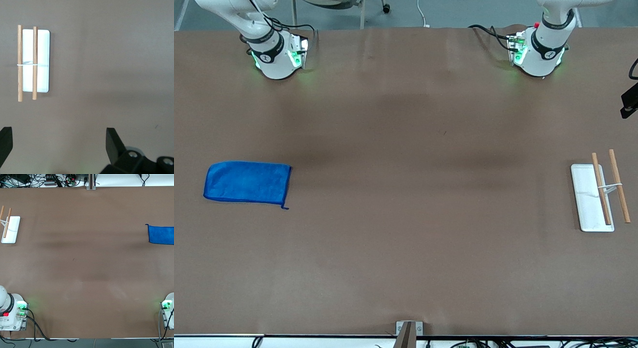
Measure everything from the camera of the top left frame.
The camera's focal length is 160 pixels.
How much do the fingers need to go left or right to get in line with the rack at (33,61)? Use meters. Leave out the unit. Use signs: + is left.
+0.107
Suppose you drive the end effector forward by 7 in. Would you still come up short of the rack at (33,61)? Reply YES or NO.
YES
